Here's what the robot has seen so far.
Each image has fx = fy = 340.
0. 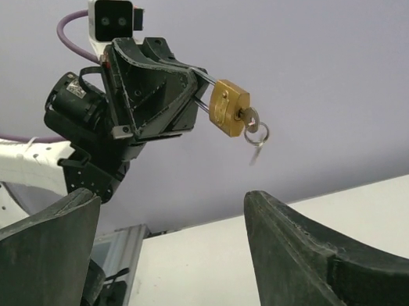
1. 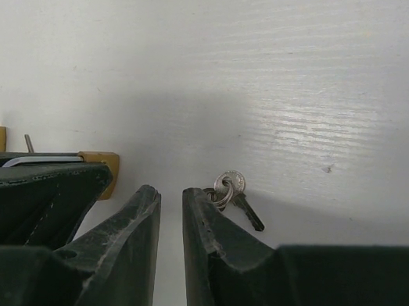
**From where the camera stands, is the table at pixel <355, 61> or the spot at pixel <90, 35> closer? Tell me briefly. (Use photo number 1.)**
Should be the table at pixel <355, 61>.

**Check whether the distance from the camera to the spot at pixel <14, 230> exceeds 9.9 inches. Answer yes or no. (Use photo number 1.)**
no

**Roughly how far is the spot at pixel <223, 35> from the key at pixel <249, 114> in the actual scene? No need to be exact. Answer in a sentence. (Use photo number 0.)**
They're about 19 inches apart.

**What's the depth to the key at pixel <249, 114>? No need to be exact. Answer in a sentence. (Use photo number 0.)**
The depth is 8 inches.

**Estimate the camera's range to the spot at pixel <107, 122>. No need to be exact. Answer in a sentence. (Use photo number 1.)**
It's about 8 inches away.

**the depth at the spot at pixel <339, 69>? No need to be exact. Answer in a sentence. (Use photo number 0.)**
I'd say 27 inches.

